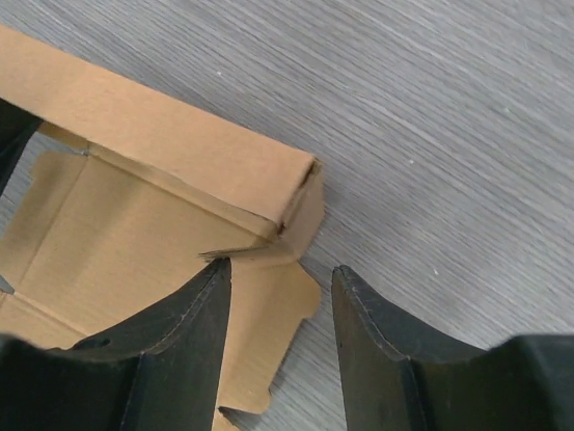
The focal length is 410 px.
Give me the range from the camera to pixel x=567, y=249.
A. 9.4 centimetres B. 4.8 centimetres C. 18.1 centimetres D. 2.5 centimetres
Answer: C. 18.1 centimetres
Check if pixel x=463, y=101 is closer to camera than pixel x=5, y=214.
A. Yes B. No
Answer: A. Yes
how far away is pixel x=293, y=312 from the camera in this shot
A. 9.9 centimetres B. 38.0 centimetres C. 19.4 centimetres D. 74.6 centimetres
Answer: C. 19.4 centimetres
Tell me how far into the scene pixel x=360, y=107 sits, measured from the camera.
A. 19.8 centimetres B. 13.0 centimetres C. 8.5 centimetres
Answer: A. 19.8 centimetres
